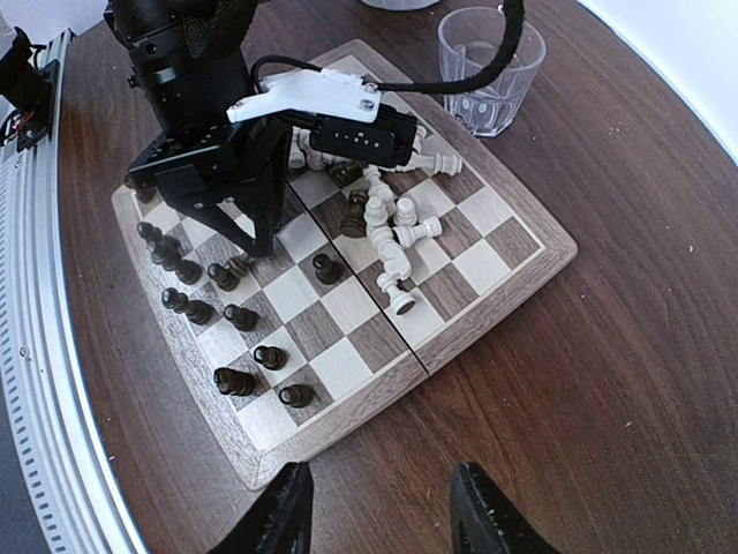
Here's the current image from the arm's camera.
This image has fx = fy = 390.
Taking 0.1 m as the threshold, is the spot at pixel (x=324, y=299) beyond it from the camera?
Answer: Yes.
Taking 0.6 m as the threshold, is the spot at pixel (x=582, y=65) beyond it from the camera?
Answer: No.
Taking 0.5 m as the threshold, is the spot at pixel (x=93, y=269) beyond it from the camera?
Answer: No.
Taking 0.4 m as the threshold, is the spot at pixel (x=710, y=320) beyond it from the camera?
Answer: No.
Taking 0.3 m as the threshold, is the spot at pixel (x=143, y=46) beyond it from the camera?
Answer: No.
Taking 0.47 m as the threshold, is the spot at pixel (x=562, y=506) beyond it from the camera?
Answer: No.
